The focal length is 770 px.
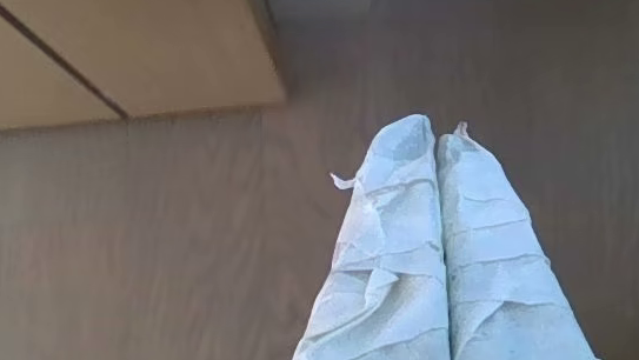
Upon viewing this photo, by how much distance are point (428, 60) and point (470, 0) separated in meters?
0.079

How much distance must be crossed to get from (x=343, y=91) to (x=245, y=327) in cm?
25.3

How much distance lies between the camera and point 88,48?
0.589m

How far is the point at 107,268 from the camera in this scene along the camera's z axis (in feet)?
2.464

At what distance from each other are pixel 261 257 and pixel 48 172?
228 millimetres

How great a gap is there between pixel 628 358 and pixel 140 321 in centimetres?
46.5

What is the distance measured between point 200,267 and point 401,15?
1.072 ft

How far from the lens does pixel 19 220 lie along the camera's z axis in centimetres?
76.2

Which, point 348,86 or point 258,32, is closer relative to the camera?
point 258,32

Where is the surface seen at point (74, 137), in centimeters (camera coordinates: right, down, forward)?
(-24.4, -4.3, 77.9)

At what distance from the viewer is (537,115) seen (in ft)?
2.510

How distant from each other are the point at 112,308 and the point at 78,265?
0.055 meters

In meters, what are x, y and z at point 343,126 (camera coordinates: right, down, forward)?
(0.024, -0.054, 0.774)

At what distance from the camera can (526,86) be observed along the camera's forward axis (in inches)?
30.36

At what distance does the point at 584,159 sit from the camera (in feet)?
2.473

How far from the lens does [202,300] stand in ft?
2.435

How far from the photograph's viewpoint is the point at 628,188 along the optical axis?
0.745 meters

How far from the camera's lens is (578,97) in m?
0.766

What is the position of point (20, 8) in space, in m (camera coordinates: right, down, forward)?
(-0.196, -0.113, 0.514)

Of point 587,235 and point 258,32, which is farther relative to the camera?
point 587,235
